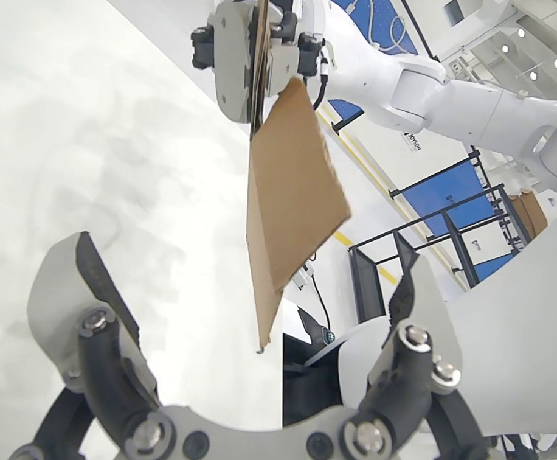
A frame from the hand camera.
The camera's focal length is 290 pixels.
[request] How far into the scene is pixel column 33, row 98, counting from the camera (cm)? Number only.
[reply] 31
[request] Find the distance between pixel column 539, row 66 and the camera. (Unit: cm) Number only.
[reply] 424
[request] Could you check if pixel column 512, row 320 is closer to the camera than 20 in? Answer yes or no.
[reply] Yes
